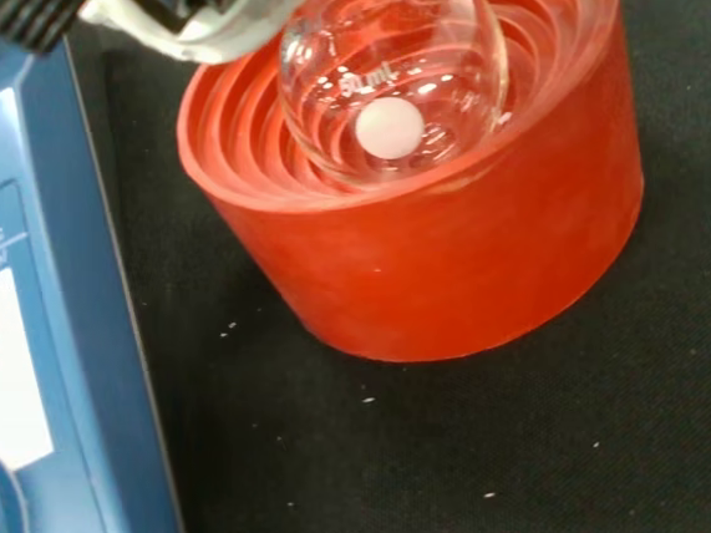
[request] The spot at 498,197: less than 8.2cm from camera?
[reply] nope
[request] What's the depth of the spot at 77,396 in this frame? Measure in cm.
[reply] 13.4cm
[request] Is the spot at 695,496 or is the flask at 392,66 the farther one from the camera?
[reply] the flask at 392,66
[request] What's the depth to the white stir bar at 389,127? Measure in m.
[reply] 0.146m
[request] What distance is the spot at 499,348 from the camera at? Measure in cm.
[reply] 15.8cm
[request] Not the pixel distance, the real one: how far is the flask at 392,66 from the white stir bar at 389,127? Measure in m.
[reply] 0.012m
